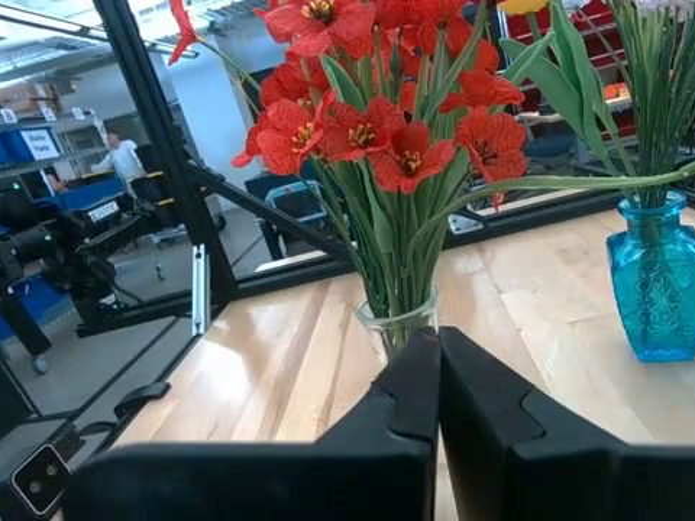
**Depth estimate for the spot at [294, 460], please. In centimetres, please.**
I'd say 3.5 centimetres.

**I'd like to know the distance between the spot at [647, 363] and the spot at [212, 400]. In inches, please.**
16.5 inches

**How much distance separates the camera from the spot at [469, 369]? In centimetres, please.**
I'd say 7.9 centimetres.

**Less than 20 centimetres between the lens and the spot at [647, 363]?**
no

